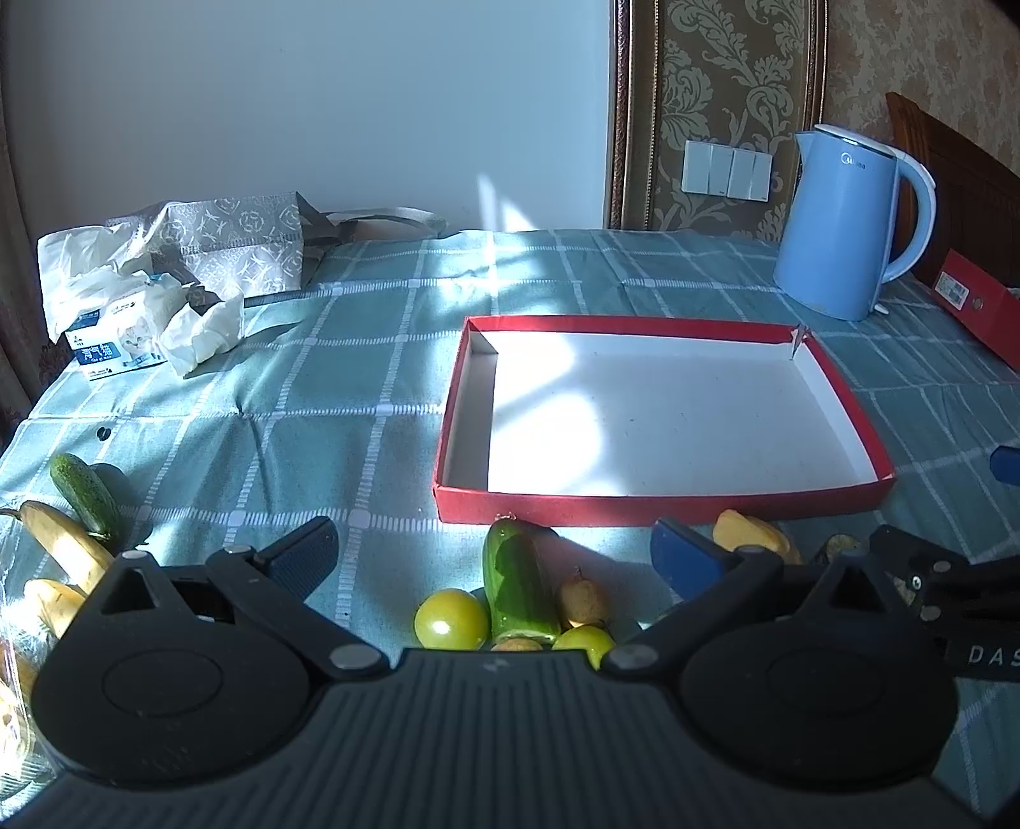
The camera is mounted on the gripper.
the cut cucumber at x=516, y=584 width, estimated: 3.2 cm
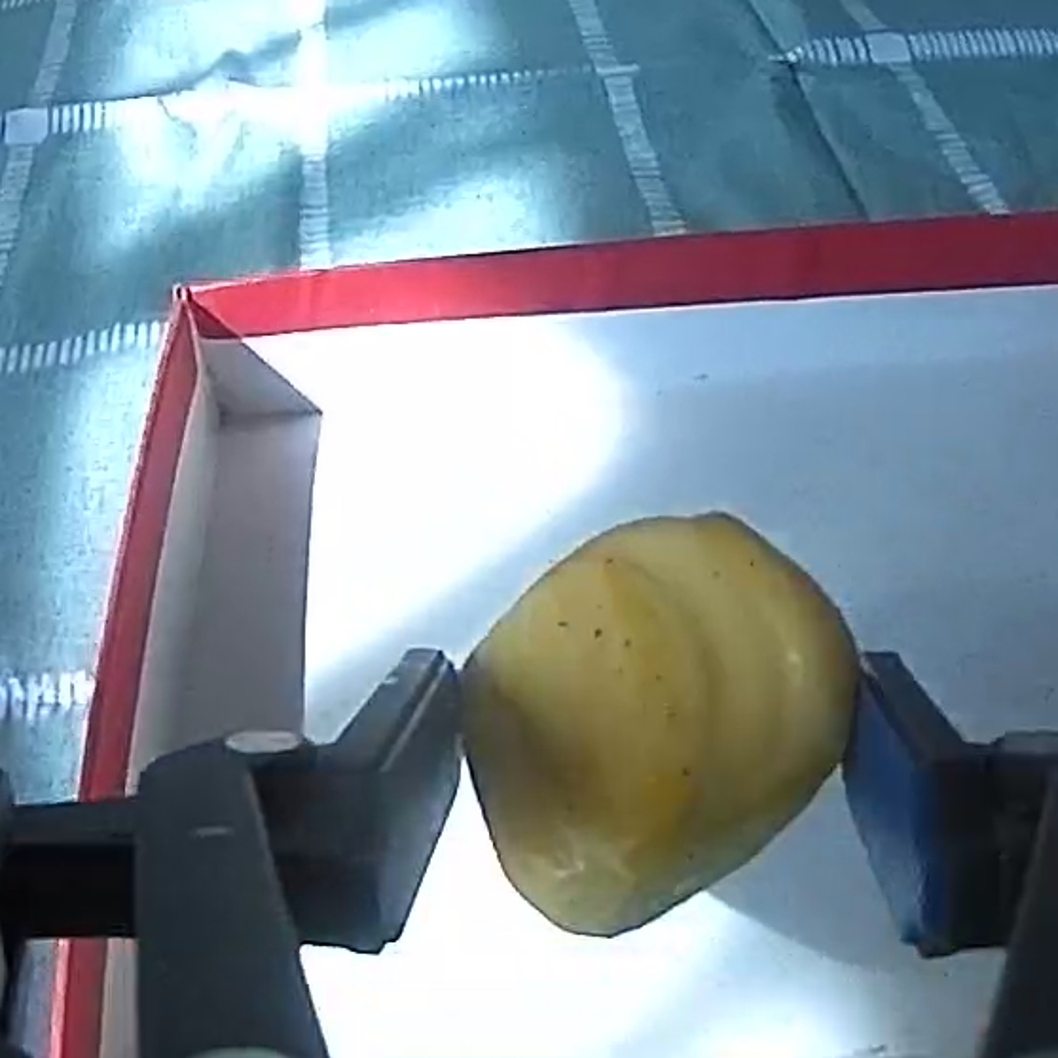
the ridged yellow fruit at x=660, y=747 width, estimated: 4.4 cm
